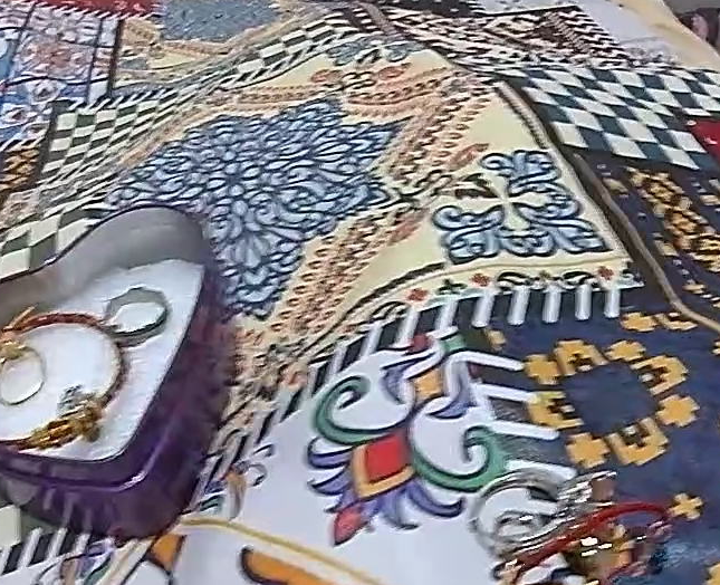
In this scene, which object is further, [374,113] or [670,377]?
[374,113]

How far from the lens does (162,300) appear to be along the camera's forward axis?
20.4 centimetres

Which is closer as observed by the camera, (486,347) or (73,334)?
(486,347)

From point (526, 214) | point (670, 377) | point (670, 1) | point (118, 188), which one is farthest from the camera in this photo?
point (670, 1)

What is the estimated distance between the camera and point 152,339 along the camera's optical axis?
194 mm

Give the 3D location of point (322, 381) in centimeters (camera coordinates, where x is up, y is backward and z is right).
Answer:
(-2.1, -17.0, -0.9)

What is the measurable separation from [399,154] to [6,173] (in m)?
0.275

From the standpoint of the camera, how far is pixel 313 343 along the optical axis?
0.190 m

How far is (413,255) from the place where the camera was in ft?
0.634

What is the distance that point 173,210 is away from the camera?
22.0 centimetres

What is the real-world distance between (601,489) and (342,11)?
0.387 metres

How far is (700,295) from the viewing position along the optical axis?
0.186 m

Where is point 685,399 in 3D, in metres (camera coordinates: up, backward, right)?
(-0.024, -0.146, 0.076)

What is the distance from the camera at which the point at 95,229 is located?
0.219 metres

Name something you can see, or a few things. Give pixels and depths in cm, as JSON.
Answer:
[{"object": "purple heart-shaped tin", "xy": [112, 480], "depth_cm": 15.8}]

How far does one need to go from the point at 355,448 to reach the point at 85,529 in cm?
8.8

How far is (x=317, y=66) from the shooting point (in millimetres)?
351

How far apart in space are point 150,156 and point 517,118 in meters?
0.159
